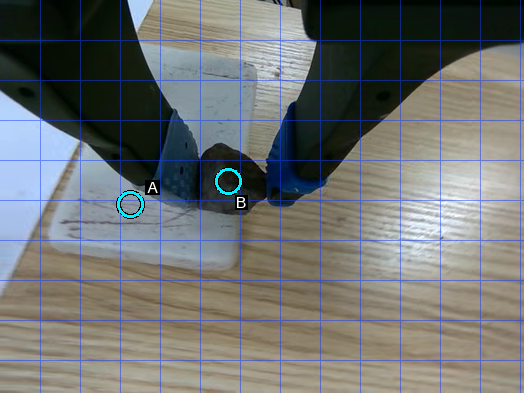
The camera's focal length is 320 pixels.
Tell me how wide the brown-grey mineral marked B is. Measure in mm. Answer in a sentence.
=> I'd say 28 mm.
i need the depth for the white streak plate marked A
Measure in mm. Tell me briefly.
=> 109 mm or so.
